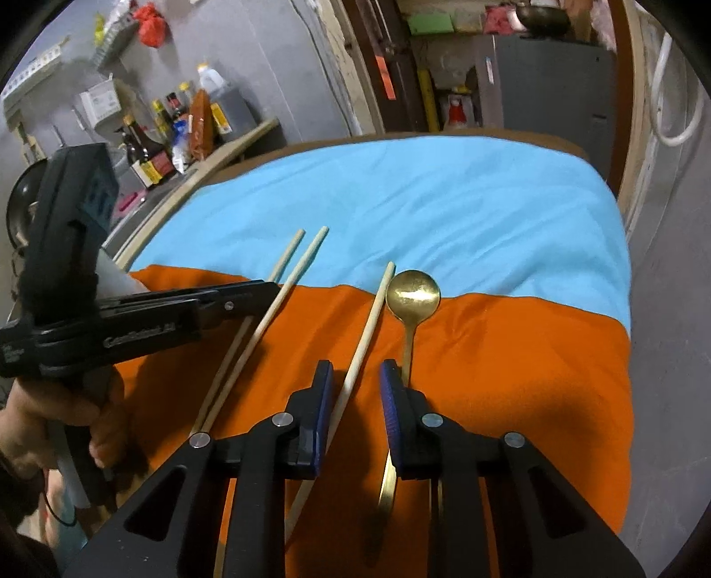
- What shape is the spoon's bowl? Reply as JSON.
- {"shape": "oval"}
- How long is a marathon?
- About 42.2 kilometres
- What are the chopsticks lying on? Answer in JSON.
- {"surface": "orange and light blue cloth"}
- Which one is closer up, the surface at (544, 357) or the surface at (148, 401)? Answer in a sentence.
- From the camera's viewpoint, the closer of the surface at (544, 357) and the surface at (148, 401) is the surface at (544, 357).
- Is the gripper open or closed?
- The gripper in front is open.
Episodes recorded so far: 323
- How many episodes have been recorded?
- So far, 323 episodes have been recorded.
